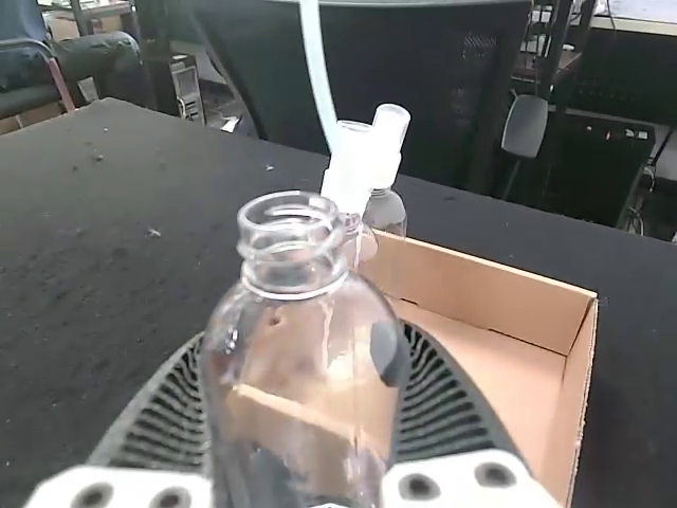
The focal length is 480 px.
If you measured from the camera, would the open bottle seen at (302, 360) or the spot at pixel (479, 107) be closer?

That would be the open bottle seen at (302, 360).

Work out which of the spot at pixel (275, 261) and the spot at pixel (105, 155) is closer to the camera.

Going with the spot at pixel (275, 261).

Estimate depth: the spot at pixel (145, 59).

200 centimeters or so.

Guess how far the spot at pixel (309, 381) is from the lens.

That's 10 centimeters.

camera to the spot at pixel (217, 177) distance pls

56 centimeters from the camera.

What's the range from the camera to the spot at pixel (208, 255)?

It's about 44 centimeters away.

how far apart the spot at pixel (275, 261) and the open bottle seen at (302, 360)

Around 2 centimeters, point to point.

